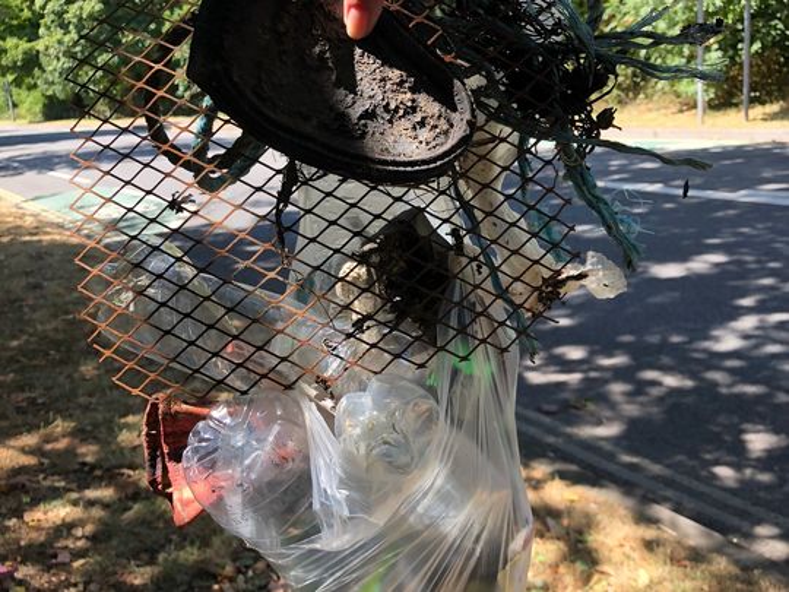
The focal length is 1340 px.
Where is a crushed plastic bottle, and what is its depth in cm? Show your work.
Position in the image: (254, 469)
Endpoints: (235, 398), (273, 550)
Apparent size = sqrt((273 - 235)^2 + (550 - 398)^2) = 157 px
Real size ≈ 10.0 cm
Distance = focal length * real size / apparent size = 1340 * 10.0 / 157 = 85.4 cm
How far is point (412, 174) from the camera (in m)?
0.706
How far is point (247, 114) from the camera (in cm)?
69.3
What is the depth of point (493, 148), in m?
0.793
